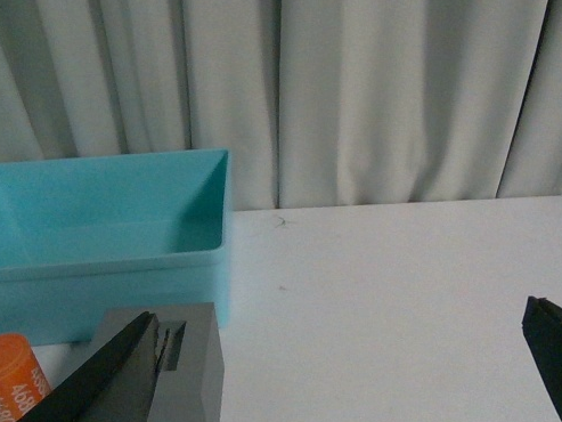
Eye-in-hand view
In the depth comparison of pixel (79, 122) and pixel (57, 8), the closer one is pixel (57, 8).
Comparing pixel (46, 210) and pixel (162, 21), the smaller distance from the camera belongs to pixel (162, 21).
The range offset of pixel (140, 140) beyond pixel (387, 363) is 0.174 m.
